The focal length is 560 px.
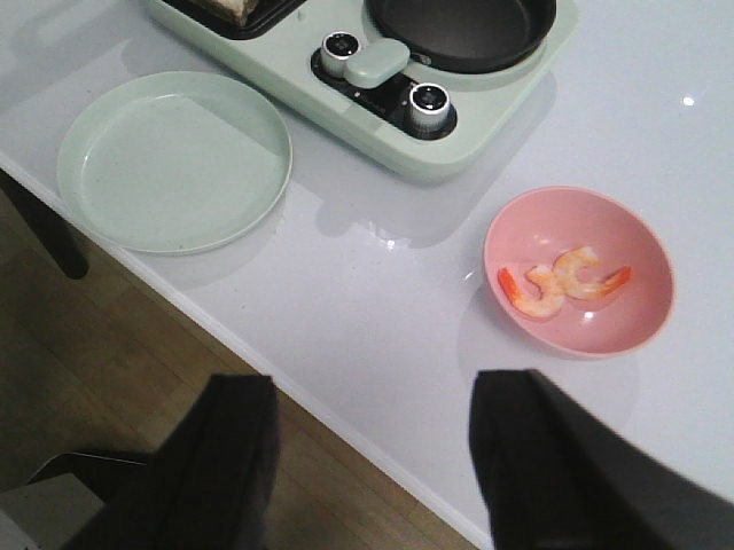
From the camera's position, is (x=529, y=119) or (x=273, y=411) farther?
(x=529, y=119)

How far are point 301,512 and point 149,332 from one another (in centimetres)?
48.0

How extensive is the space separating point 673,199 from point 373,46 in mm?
296

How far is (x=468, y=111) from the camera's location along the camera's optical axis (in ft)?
1.48

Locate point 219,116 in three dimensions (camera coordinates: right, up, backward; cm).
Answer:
(-12.7, 12.8, -50.0)

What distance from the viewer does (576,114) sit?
54.0 cm

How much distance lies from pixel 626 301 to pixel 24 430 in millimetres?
1120

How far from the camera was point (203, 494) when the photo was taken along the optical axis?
8.2 centimetres

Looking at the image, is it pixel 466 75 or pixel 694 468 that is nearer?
pixel 694 468

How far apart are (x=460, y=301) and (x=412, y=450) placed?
0.12 m

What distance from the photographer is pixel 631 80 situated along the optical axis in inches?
22.28

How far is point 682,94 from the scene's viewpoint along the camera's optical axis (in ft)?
1.84

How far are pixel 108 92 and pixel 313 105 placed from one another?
178 mm

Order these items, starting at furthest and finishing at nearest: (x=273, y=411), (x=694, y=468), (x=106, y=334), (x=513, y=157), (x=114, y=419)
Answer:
1. (x=106, y=334)
2. (x=114, y=419)
3. (x=513, y=157)
4. (x=694, y=468)
5. (x=273, y=411)

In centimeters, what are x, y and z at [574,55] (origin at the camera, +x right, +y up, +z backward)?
(21.3, 20.9, -57.6)

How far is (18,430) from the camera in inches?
43.02

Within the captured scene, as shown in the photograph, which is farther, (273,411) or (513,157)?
(513,157)

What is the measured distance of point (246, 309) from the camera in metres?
0.42

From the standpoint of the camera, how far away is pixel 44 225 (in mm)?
1056

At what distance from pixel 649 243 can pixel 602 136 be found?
0.15 m

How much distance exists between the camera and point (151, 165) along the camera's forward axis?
47.2cm

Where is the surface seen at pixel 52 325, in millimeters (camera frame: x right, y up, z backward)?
(-651, -134, -1191)

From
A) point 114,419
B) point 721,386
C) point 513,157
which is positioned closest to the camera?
point 721,386
